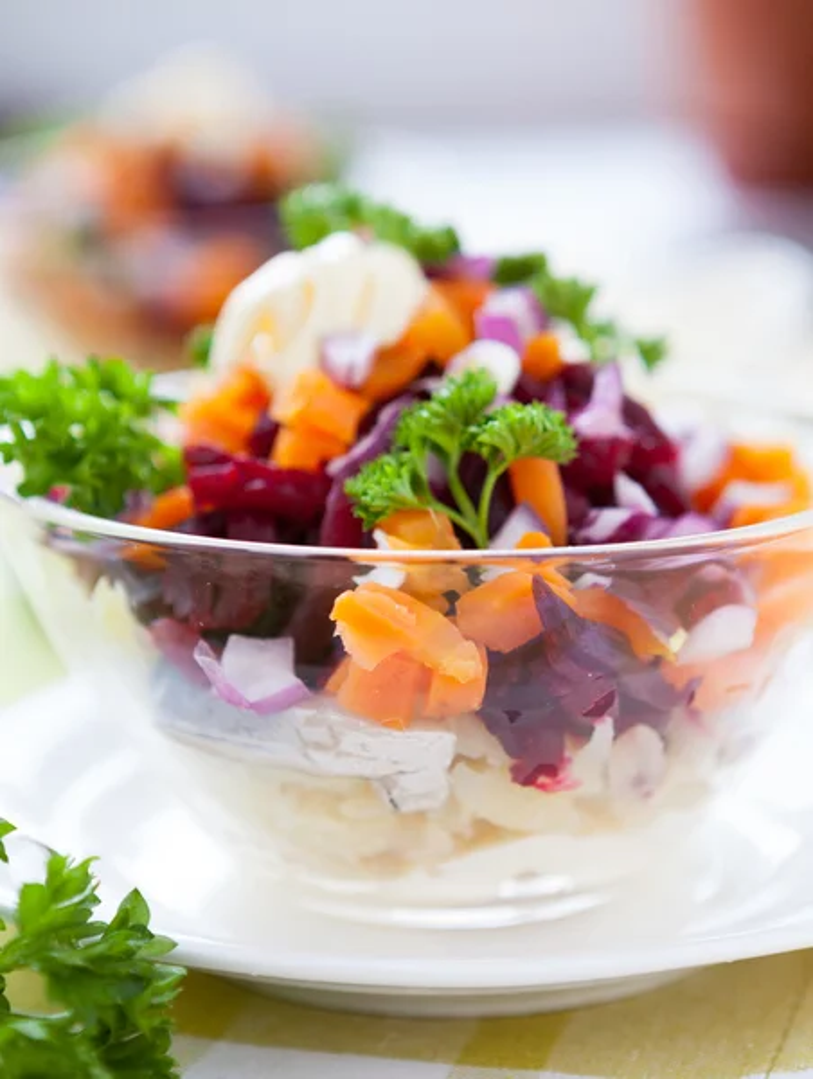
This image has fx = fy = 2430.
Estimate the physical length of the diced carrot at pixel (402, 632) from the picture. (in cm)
In the real world, the longest dimension of the diced carrot at pixel (402, 632) is about 2.0 centimeters.
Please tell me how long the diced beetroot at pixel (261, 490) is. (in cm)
The longest measurement of the diced beetroot at pixel (261, 490) is around 1.9 centimeters.
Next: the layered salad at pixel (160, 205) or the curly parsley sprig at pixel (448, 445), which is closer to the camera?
In the comparison between the layered salad at pixel (160, 205) and the curly parsley sprig at pixel (448, 445), the closer to the camera is the curly parsley sprig.
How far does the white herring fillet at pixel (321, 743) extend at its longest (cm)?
At full length, the white herring fillet at pixel (321, 743) measures close to 3.8 centimeters.
